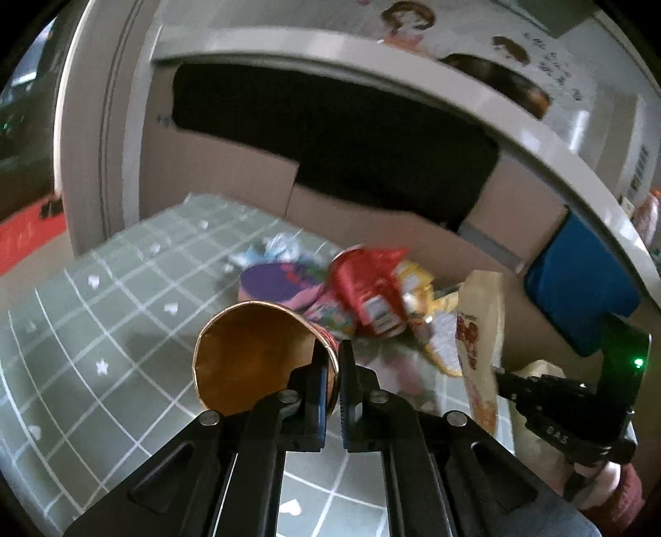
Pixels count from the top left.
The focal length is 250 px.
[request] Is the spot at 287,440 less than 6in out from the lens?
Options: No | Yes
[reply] Yes
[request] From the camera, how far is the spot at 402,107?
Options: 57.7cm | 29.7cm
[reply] 29.7cm
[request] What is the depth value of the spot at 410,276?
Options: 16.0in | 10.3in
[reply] 10.3in
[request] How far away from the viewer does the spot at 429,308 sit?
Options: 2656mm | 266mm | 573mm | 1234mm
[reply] 266mm
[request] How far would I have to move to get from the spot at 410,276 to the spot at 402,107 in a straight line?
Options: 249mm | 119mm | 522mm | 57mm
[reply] 249mm
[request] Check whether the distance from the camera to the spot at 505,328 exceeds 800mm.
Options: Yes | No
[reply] No
